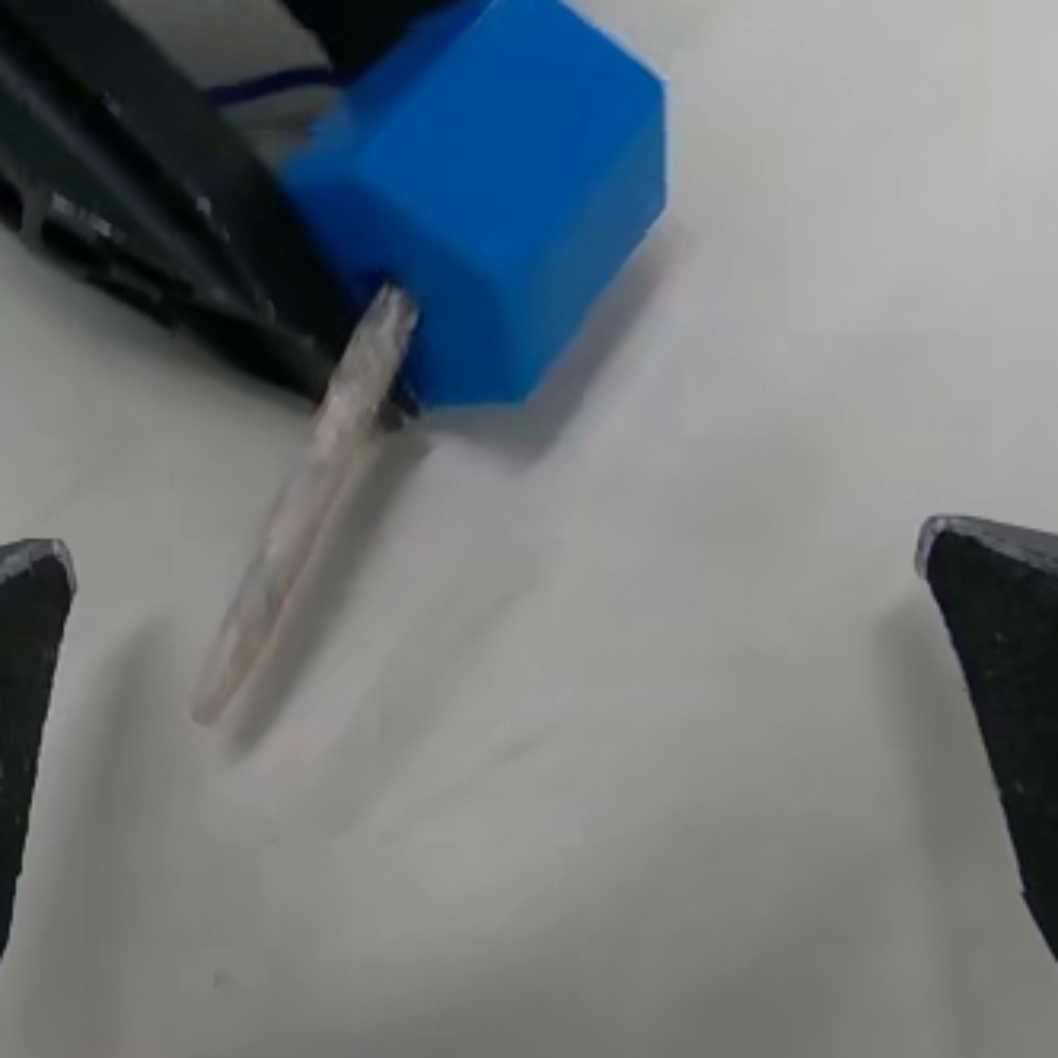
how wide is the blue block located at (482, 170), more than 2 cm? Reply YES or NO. YES
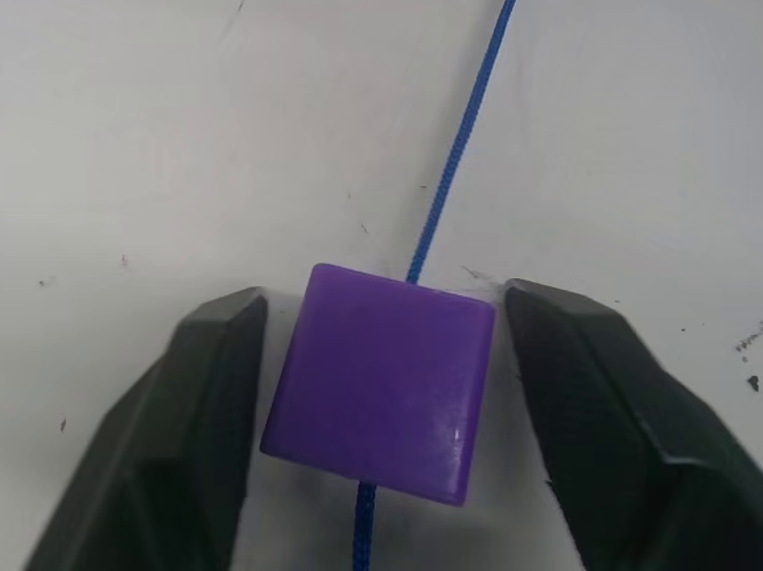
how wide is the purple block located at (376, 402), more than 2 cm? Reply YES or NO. YES
